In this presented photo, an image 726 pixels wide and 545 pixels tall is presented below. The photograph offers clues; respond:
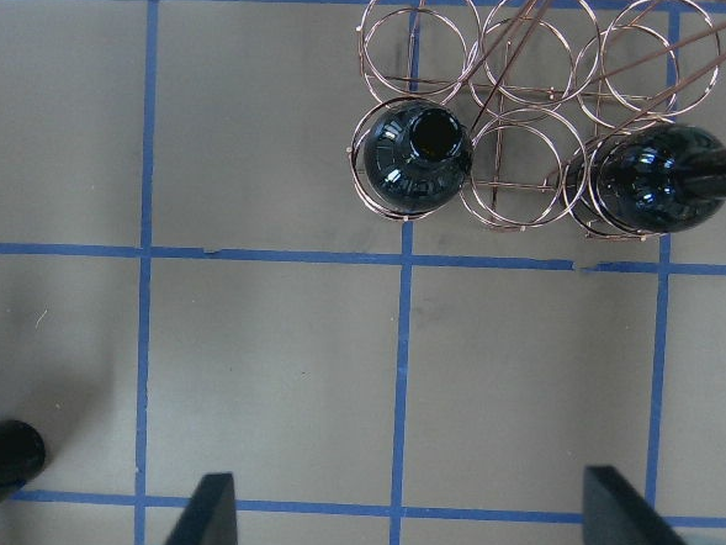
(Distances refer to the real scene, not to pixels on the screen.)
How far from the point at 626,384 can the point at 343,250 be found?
29.4cm

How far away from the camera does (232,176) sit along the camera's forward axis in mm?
533

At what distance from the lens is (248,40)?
52.6 centimetres

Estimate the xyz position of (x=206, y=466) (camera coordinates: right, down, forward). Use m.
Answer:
(-0.150, 0.186, 0.546)

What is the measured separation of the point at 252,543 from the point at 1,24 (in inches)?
21.46

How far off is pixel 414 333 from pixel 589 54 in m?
0.304

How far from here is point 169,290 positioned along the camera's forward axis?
539mm

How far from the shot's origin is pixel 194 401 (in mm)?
543

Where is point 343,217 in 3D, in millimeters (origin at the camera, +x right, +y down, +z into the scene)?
(-18, -51, 532)

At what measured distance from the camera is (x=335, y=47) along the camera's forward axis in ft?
1.723

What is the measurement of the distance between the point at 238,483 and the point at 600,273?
39.6 cm

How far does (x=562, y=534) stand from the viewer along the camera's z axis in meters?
0.541

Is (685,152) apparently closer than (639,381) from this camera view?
Yes

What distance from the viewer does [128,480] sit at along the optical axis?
1.801 feet

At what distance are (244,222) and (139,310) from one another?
13.0cm

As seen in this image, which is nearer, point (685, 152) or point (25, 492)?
point (685, 152)

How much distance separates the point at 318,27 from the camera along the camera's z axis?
0.525 meters

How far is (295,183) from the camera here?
53.1cm

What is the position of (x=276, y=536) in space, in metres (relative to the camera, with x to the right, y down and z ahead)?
(-0.083, 0.254, 0.548)
